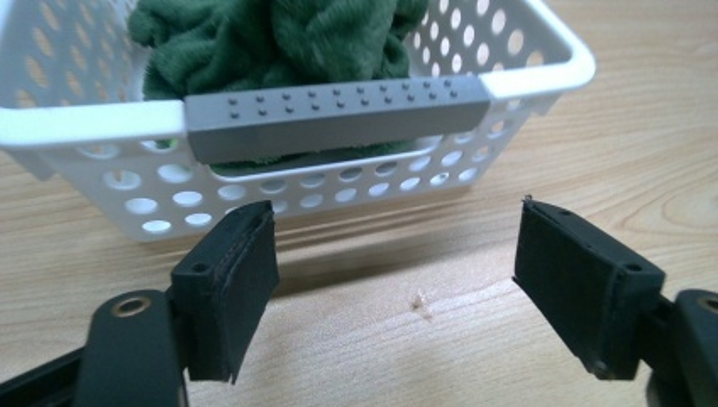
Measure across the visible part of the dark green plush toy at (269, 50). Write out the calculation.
True span ≈ 11.2 cm
Edge pixels: (154, 50), (403, 50)
Span in pixels = 403 - 154 = 249 px
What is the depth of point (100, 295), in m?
0.133
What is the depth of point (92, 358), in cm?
5.1
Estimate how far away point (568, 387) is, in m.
0.136
